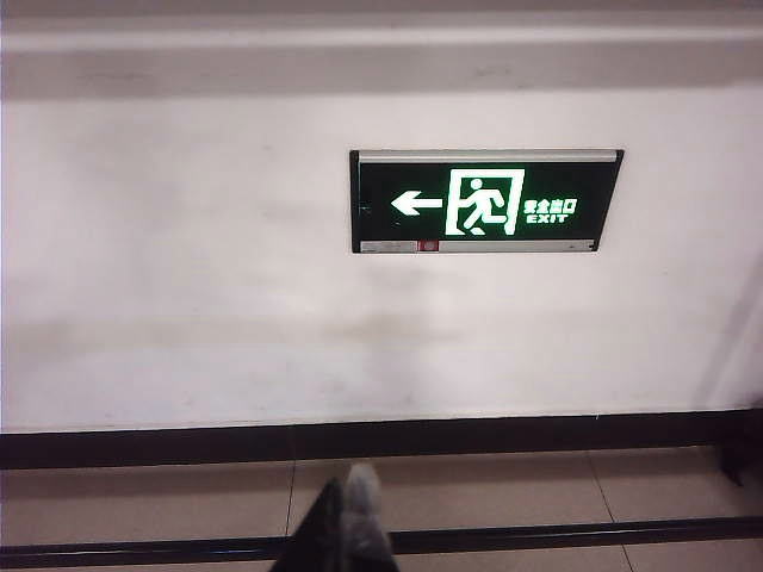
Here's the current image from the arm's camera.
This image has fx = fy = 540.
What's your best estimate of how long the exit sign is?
around 383 mm
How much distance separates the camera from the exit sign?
around 794 mm
